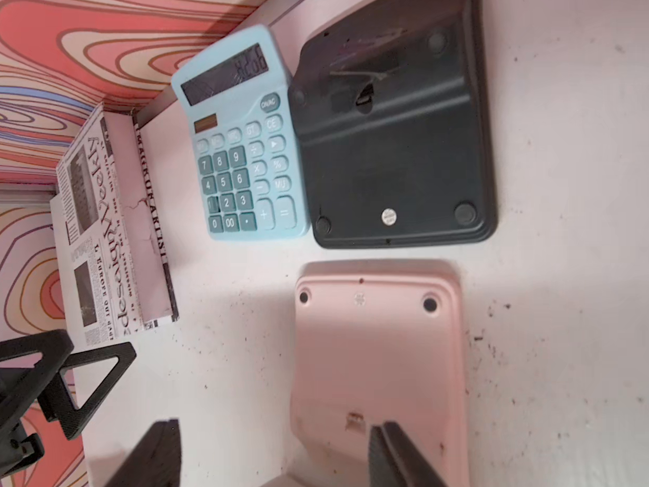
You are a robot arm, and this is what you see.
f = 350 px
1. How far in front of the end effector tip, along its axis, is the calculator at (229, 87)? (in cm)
about 24.7 cm
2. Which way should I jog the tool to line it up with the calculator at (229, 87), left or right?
left
